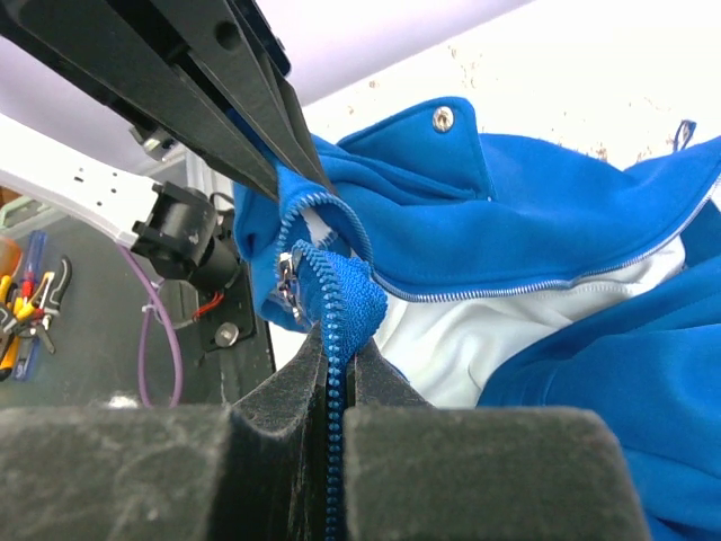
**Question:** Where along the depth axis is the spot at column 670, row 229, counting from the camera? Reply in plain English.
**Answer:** From where the picture was taken, the spot at column 670, row 229 is about 12.3 in away.

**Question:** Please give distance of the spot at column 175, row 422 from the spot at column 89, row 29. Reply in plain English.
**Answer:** Measured in 3D, the distance from the spot at column 175, row 422 to the spot at column 89, row 29 is 5.4 in.

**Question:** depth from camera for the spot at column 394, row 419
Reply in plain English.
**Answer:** From the lens, the spot at column 394, row 419 is about 1.3 in away.

